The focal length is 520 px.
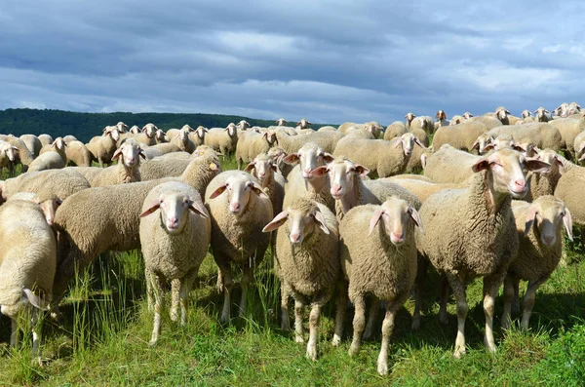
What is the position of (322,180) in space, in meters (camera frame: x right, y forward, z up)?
(0.41, 7.16, 0.17)

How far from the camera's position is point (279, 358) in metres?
5.31

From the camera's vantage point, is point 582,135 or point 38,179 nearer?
point 38,179

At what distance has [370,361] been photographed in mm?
5238

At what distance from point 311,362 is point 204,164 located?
4.13 metres

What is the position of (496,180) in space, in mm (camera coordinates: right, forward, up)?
(1989, 5051, 123)

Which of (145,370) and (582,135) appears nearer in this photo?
(145,370)

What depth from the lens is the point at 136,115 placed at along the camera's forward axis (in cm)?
7519

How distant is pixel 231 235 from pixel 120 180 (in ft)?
12.3

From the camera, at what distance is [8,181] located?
30.1 feet

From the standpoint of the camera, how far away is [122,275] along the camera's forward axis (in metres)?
7.78

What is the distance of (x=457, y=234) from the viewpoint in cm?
538

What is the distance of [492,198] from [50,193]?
6457mm

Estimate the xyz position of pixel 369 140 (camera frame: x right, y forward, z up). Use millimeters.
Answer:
(2120, 14367, 1458)

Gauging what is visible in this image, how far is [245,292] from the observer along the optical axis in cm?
647

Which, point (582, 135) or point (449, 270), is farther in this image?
point (582, 135)

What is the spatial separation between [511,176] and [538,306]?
7.31ft

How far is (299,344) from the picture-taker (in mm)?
5625

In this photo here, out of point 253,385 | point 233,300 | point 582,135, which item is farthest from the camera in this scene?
point 582,135

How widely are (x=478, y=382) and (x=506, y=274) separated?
62.9 inches

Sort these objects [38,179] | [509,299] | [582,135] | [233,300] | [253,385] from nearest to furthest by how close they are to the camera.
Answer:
1. [253,385]
2. [509,299]
3. [233,300]
4. [38,179]
5. [582,135]

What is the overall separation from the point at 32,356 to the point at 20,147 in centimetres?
1571

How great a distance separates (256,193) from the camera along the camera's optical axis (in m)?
6.60
